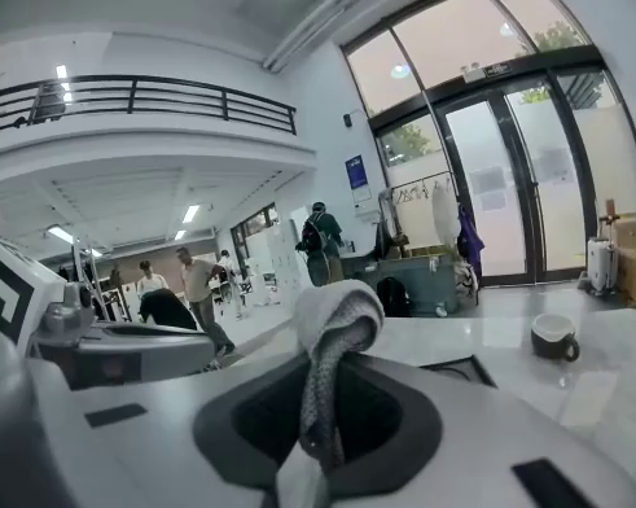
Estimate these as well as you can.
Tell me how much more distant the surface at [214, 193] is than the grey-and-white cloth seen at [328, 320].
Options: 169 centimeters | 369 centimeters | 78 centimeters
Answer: 369 centimeters
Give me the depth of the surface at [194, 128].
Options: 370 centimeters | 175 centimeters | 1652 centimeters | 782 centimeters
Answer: 175 centimeters
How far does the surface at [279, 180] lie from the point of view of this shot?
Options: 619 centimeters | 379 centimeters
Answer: 379 centimeters
